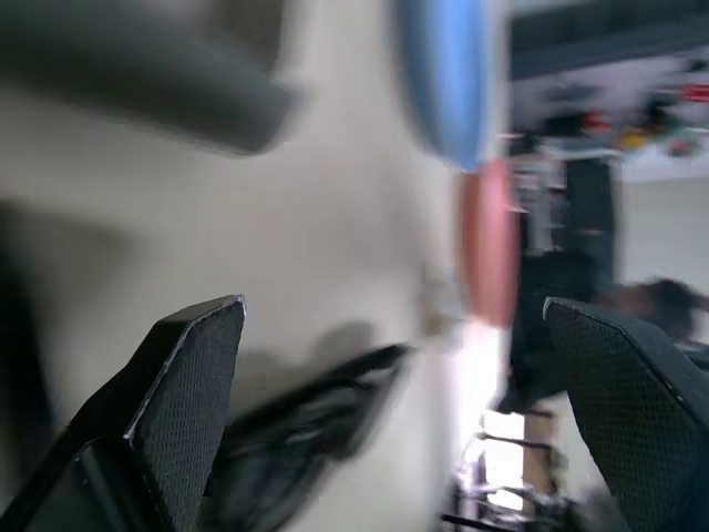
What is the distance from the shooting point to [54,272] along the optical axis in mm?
93

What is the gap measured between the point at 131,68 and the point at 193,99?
0.01 m

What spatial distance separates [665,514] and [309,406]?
0.379ft

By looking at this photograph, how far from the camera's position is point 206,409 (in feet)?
0.26

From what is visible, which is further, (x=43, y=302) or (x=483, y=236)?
(x=483, y=236)

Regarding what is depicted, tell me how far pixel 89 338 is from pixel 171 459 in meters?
0.05

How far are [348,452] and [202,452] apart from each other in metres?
0.12

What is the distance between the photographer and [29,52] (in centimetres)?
7.1

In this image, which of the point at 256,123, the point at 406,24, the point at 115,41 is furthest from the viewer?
the point at 406,24

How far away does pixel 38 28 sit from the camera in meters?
0.07

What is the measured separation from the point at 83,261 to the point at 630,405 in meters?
0.11

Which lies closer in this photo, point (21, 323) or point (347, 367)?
point (21, 323)

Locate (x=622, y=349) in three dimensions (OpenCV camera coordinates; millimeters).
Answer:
(46, 13, 74)

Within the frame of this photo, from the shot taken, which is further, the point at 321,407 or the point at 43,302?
the point at 321,407

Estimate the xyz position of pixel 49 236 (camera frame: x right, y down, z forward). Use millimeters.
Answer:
(-65, -8, 92)

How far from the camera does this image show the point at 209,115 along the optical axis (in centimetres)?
9.7

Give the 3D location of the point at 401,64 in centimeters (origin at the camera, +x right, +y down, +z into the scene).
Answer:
(3.1, -13.3, 27.9)

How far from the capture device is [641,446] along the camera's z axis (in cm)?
6.8

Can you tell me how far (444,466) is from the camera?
397 millimetres

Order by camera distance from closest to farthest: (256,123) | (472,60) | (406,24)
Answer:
(256,123) < (406,24) < (472,60)

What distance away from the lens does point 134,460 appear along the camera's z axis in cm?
5.7

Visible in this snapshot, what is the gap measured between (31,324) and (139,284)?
0.03 m

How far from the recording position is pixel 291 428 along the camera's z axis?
14.7 cm
